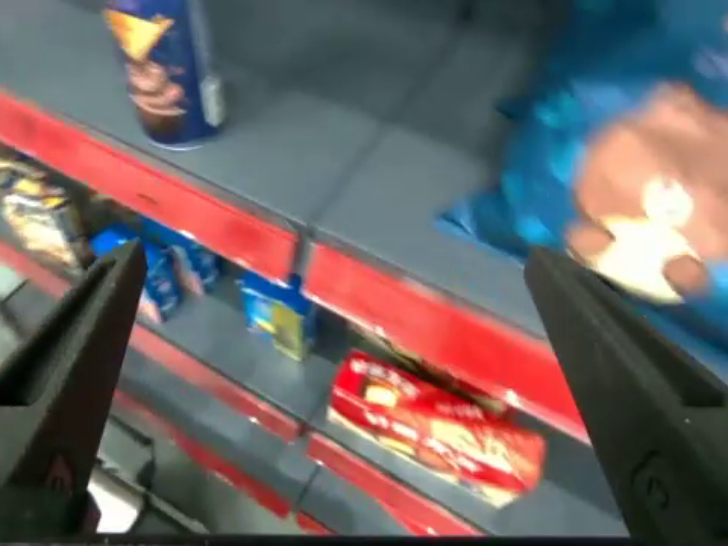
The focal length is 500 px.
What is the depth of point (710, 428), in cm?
7.1
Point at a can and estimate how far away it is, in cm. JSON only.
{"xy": [167, 69], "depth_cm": 31.5}
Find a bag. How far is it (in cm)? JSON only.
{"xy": [672, 167], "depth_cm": 22.9}
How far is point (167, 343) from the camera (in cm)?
77.0
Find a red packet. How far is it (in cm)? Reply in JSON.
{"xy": [436, 426], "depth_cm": 55.6}
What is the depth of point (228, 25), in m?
0.455
